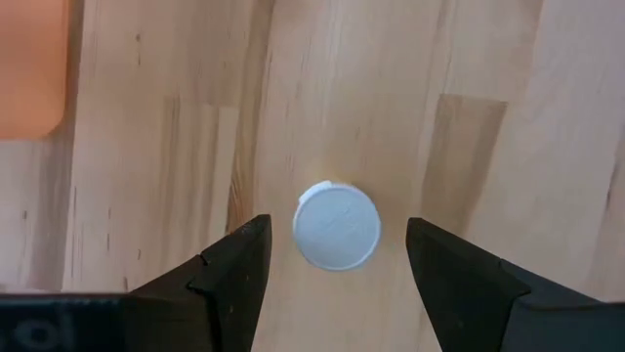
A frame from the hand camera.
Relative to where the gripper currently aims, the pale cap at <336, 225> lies 3 millimetres left and 8 millimetres up.
